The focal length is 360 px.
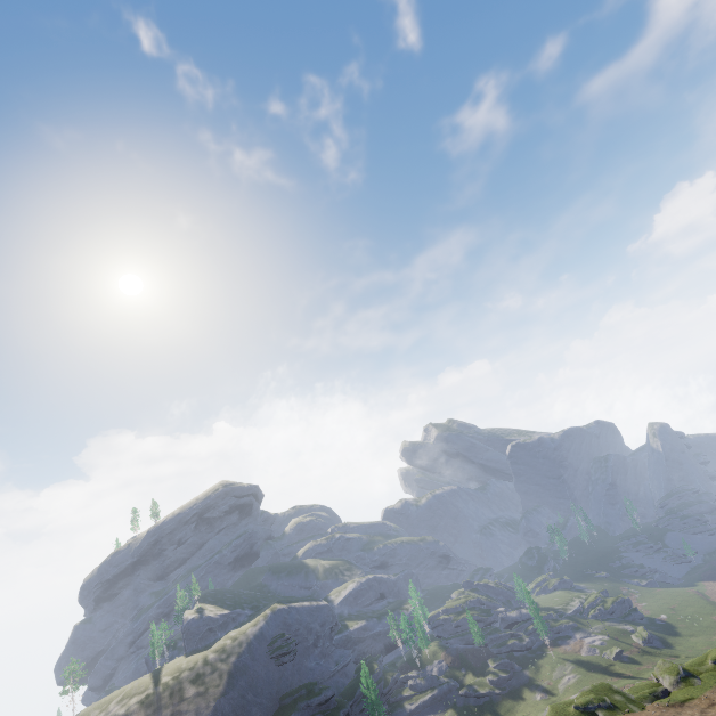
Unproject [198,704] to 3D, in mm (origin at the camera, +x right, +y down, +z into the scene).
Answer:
(-33259, 72833, 75978)

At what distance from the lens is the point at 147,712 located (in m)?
74.9

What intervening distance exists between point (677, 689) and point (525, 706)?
4623cm

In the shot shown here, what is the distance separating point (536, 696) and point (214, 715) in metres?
67.6

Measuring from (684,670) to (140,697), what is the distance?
99.3 meters

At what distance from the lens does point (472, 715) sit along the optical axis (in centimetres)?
7891

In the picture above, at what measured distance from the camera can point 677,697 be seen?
4308 centimetres

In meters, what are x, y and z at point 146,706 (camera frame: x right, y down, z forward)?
(-44.18, 73.25, 75.91)

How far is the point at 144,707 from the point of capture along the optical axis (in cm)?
7572

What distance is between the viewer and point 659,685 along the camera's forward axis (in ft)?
152

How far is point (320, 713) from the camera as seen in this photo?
77596 mm

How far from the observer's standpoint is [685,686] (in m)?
44.5

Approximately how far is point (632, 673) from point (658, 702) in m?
47.2

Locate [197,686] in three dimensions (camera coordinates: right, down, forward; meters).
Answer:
(-34.92, 72.21, 79.23)

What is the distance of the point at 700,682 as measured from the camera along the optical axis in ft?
146

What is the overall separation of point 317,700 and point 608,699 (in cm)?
6200

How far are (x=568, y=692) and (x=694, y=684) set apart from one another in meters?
42.4

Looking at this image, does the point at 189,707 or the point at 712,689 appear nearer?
the point at 712,689

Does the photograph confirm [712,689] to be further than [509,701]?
No

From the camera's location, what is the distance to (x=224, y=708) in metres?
76.0
